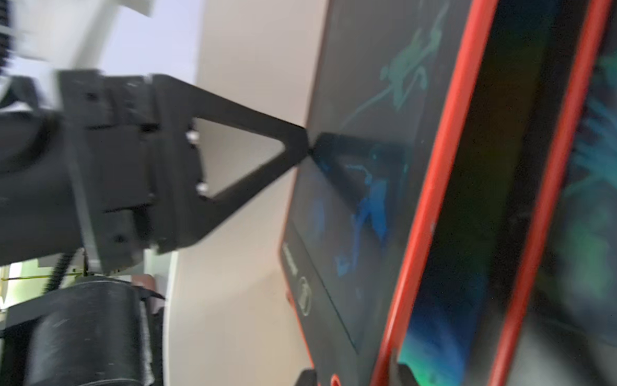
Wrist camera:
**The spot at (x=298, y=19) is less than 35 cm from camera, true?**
Yes.

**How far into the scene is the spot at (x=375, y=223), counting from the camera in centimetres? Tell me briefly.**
That's 11.6 cm.

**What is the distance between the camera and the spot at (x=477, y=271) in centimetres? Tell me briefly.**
12.2 cm.

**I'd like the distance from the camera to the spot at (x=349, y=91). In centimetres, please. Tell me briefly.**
I'd say 15.0 cm.

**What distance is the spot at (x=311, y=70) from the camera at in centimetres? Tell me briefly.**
It's about 20.1 cm away.

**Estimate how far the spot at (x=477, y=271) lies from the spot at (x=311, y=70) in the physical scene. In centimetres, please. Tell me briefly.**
13.5 cm

